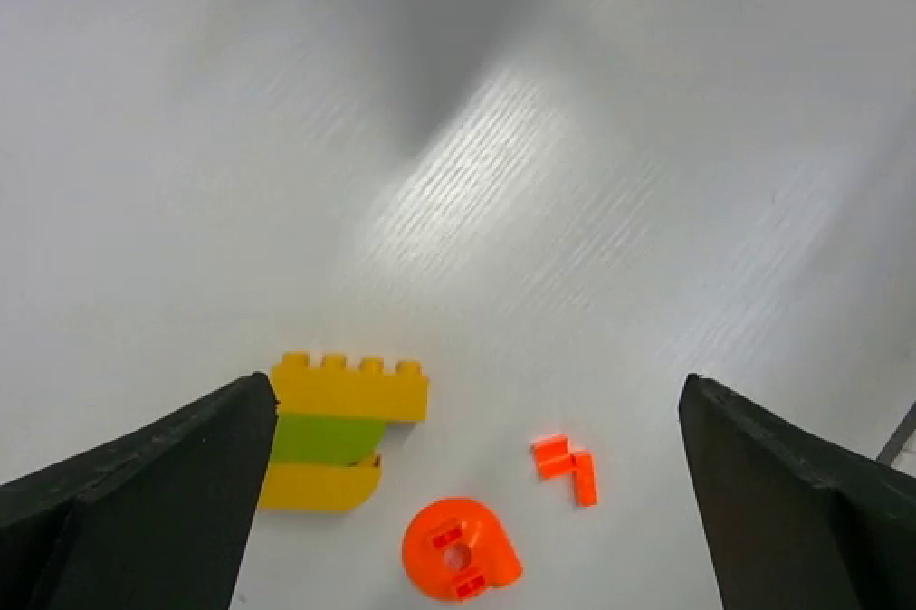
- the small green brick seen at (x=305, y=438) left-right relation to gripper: left
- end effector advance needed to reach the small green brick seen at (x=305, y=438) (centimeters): 6.1
